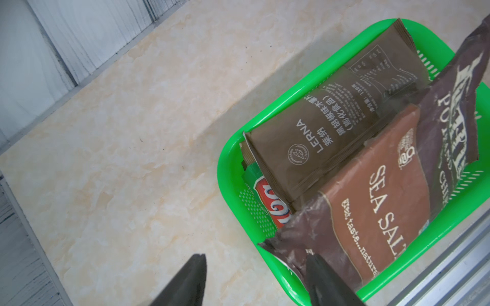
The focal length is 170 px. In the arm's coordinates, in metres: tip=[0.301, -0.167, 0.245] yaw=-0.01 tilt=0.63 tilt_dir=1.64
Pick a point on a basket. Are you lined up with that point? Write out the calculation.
Basket: pixel (436, 59)
Going straight down, the gripper lands at: (256, 216)
Gap right in the image ≈ 0.262 m
Gap up in the image ≈ 0.211 m
Image right, in the arm's axes = (cos(yaw), sin(yaw)) = (cos(-0.01), sin(-0.01)) = (1.000, -0.010)
Image up, in the arm's axes = (-sin(yaw), cos(yaw)) = (0.010, 1.000)
Move = gap right × image right + gap up × image up = 0.262 × (1.000, -0.010) + 0.211 × (0.010, 1.000) = (0.264, 0.208) m
Goal = tip + move = (0.301, -0.167) + (0.264, 0.208) = (0.565, 0.041) m
Distance to move = √(0.264² + 0.208²) = 0.336 m
Lined up (within 0.02 m)? 0.336 ≥ 0.02, so no
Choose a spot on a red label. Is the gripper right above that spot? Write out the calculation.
Red label: pixel (276, 206)
Going straight down, the gripper lands at: (256, 216)
Gap right in the image ≈ 0.027 m
Gap up in the image ≈ 0.015 m
Image right, in the arm's axes = (cos(yaw), sin(yaw)) = (cos(-0.01), sin(-0.01)) = (1.000, -0.010)
Image up, in the arm's axes = (-sin(yaw), cos(yaw)) = (0.010, 1.000)
Move = gap right × image right + gap up × image up = 0.027 × (1.000, -0.010) + 0.015 × (0.010, 1.000) = (0.027, 0.015) m
Goal = tip + move = (0.301, -0.167) + (0.027, 0.015) = (0.328, -0.152) m
Distance to move = √(0.027² + 0.015²) = 0.031 m
Lined up (within 0.02 m)? 0.031 ≥ 0.02, so no
